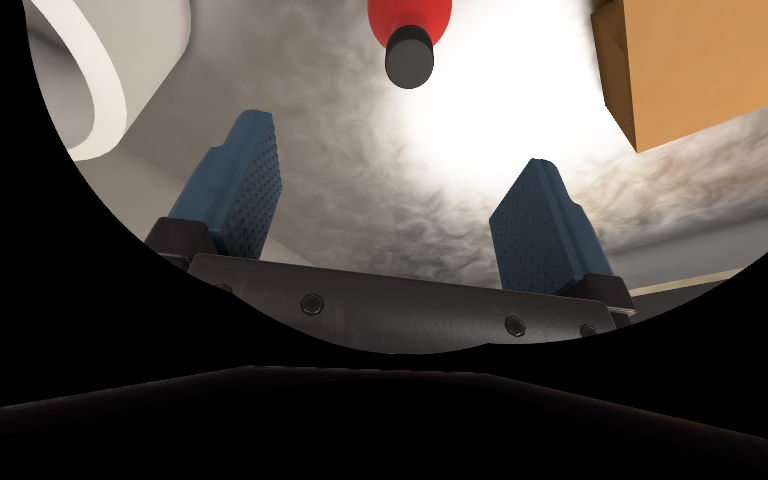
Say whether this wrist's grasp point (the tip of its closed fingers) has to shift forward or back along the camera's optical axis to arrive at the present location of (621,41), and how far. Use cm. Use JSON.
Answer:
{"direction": "forward", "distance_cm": 19.8}

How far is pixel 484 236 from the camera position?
28.98 inches

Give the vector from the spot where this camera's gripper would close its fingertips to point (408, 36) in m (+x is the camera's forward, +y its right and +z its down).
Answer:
(0.065, 0.010, -0.098)

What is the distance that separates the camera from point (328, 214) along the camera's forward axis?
27.49 inches

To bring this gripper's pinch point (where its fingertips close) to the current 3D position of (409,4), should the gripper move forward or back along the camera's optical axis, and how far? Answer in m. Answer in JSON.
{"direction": "forward", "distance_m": 0.096}

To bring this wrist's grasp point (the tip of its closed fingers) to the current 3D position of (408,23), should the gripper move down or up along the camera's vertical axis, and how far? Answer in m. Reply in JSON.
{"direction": "up", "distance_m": 0.119}

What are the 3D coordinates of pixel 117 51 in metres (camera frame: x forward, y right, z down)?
(0.275, -0.233, -0.165)

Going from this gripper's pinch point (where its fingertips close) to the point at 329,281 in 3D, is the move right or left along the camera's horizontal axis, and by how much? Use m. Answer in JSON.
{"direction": "left", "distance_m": 0.017}

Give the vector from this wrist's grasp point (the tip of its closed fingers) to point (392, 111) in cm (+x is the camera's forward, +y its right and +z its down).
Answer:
(36.2, 0.8, -17.4)

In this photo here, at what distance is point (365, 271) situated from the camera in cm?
89.2

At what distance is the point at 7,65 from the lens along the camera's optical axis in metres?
0.012

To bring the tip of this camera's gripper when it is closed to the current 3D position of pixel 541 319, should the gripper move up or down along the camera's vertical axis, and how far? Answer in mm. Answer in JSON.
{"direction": "down", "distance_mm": 45}

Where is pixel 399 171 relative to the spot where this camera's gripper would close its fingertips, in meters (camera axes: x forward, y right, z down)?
(0.460, 0.024, -0.101)

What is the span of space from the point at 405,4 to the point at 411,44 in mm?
58

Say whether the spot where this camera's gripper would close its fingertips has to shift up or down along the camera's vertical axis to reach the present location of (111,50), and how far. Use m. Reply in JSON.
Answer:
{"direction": "up", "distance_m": 0.135}

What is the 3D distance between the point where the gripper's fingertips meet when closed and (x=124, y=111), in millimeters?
330

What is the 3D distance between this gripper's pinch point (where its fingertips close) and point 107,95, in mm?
324

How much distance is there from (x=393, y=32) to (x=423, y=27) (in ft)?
0.083

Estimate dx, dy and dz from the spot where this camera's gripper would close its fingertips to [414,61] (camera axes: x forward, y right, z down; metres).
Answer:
(0.073, 0.014, -0.087)

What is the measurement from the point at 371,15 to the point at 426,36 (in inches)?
3.18
